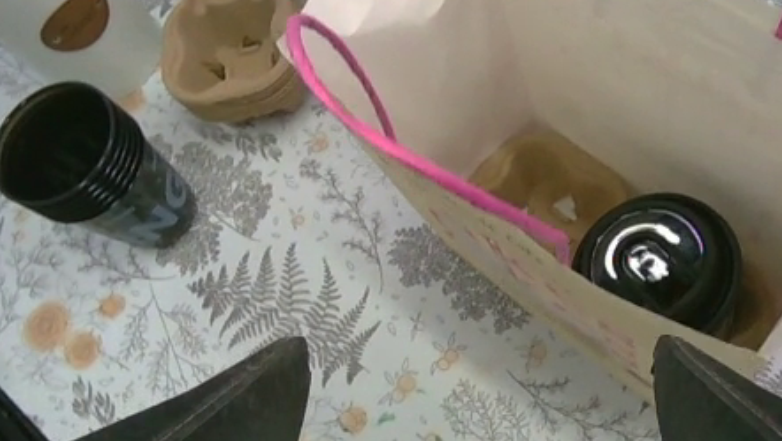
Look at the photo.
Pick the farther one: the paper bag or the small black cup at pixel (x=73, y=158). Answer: the small black cup
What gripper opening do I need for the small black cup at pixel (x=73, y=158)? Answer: 7.9 cm
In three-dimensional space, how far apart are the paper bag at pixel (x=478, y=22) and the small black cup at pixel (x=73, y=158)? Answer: 33.2 cm
